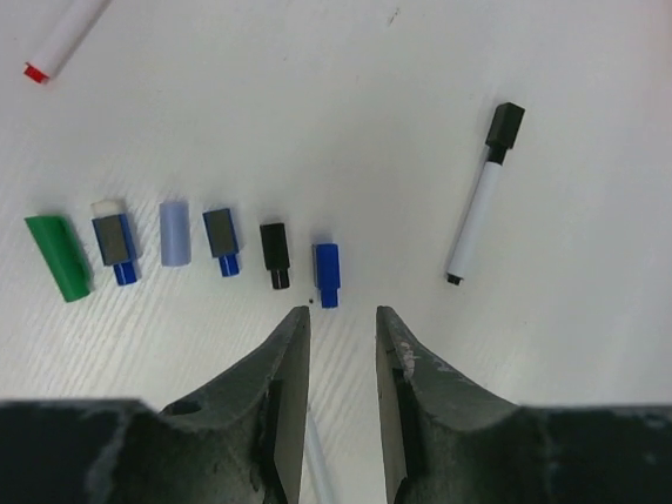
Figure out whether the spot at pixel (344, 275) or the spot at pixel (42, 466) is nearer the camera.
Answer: the spot at pixel (42, 466)
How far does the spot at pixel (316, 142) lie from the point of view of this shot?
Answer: 237 millimetres
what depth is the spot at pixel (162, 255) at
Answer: 220 millimetres
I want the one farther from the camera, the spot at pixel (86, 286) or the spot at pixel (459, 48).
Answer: the spot at pixel (459, 48)
